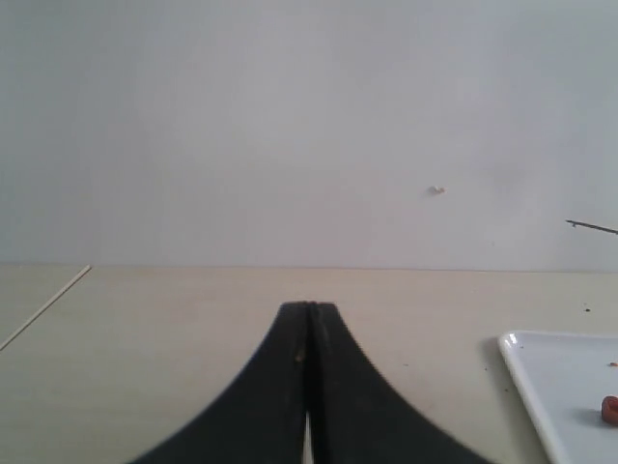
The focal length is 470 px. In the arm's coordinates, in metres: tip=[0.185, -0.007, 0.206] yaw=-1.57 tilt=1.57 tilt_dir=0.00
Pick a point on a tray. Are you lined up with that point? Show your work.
Tray: at (550, 386)
Where the gripper would land if it went straight down: below the image
Offset right in the image ≈ 0.229 m
Offset up in the image ≈ 0.273 m
Image right, in the arm's axes = (cos(yaw), sin(yaw)) = (cos(-1.57), sin(-1.57)) = (0.001, -1.000)
Image up, in the arm's axes = (-sin(yaw), cos(yaw)) = (1.000, 0.001)
Move = offset right · image right + offset up · image up = 0.229 · (0.001, -1.000) + 0.273 · (1.000, 0.001) = (0.273, -0.229) m
Target = tip + move = (0.185, -0.007) + (0.273, -0.229) = (0.458, -0.236) m
Length of the move = √(0.273² + (-0.229)²) = 0.356 m
Lined up (within 0.02 m)? 0.356 ≥ 0.02, so no
